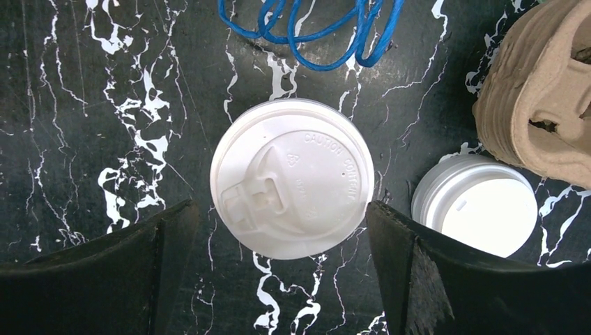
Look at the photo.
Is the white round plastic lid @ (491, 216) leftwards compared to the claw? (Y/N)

N

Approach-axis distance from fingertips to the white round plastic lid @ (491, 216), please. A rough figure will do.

0.04 m or so.

